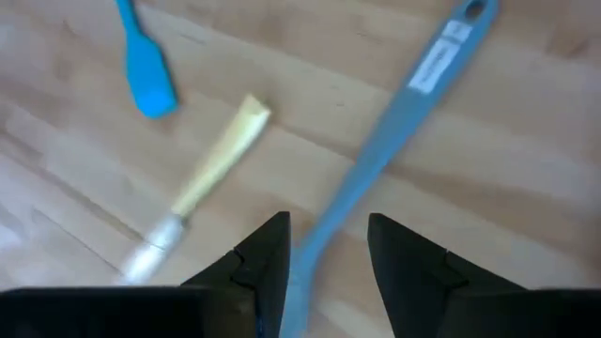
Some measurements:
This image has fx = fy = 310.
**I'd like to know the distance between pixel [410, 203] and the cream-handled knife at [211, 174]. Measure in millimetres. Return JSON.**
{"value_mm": 135}

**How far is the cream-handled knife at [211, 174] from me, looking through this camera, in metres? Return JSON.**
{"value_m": 0.217}

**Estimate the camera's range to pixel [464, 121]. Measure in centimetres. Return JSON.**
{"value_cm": 16.7}

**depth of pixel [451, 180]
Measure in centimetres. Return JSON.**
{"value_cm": 17.1}

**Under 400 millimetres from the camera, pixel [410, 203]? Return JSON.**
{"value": true}

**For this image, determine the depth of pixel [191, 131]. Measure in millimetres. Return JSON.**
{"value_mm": 233}

